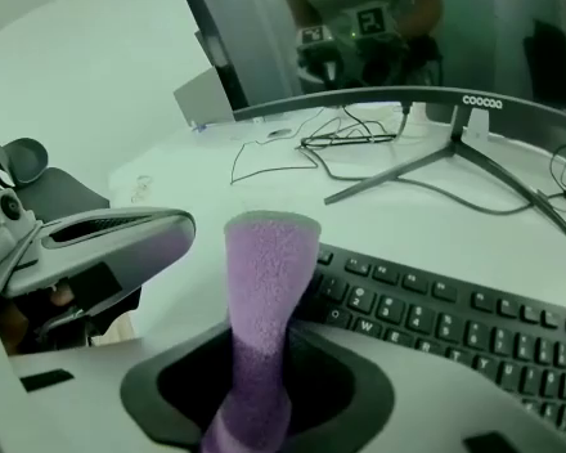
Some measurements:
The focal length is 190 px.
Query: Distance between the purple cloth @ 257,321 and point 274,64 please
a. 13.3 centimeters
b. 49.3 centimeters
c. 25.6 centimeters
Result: c
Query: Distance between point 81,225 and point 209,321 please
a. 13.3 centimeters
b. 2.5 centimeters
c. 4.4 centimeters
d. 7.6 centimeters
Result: a
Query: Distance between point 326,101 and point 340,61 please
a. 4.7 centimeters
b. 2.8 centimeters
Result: a
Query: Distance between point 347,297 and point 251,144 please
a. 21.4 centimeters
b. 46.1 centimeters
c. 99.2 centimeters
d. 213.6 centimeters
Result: b
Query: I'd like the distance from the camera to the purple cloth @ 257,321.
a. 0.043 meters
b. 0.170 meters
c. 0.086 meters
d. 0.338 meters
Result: c
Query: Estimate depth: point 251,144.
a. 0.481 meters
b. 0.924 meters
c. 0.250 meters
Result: a
